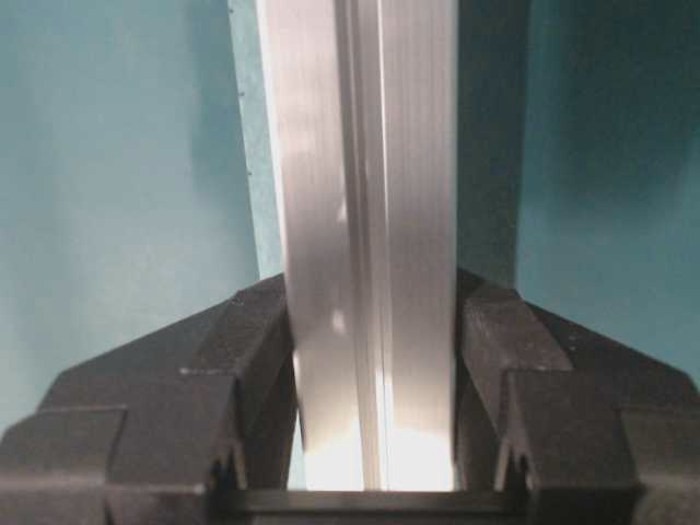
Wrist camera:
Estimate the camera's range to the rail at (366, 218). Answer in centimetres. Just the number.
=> 11.7
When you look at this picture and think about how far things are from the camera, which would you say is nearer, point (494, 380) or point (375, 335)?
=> point (494, 380)
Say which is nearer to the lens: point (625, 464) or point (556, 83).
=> point (625, 464)
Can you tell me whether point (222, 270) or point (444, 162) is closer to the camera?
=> point (444, 162)
